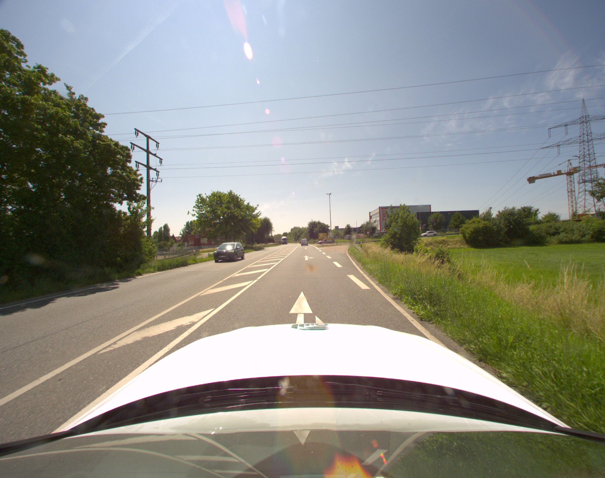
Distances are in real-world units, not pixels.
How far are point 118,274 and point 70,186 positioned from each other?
462cm

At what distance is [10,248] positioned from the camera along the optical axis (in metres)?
7.64

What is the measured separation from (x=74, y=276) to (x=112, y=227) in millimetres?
5149

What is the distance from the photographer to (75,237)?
10.3 metres

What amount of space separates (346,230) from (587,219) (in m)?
55.6

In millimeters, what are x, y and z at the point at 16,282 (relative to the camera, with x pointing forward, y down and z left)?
(8001, 1553, 10268)

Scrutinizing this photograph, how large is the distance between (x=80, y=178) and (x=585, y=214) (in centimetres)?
9297

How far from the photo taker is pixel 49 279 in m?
7.29

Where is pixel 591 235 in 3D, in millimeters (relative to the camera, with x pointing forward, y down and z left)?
(46478, -394, -58485)

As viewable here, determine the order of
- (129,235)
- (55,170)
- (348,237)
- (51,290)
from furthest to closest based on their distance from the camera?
(348,237)
(129,235)
(55,170)
(51,290)

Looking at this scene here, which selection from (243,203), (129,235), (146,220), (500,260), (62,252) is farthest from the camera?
(243,203)

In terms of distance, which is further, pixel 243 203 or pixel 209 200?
pixel 243 203

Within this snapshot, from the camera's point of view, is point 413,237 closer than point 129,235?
No

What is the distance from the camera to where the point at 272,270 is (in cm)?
1161

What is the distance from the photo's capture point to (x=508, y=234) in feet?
165

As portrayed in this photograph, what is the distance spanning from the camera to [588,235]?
4675 centimetres

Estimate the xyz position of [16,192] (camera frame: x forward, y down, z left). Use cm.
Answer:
(794, -155, 1017)

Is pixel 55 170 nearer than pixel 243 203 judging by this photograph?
Yes

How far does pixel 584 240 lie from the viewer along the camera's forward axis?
46832 millimetres

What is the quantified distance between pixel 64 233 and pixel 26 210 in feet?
4.95

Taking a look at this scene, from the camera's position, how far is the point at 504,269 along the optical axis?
701 inches

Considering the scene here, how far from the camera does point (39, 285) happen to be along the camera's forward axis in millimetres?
7138

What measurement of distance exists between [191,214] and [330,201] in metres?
33.1
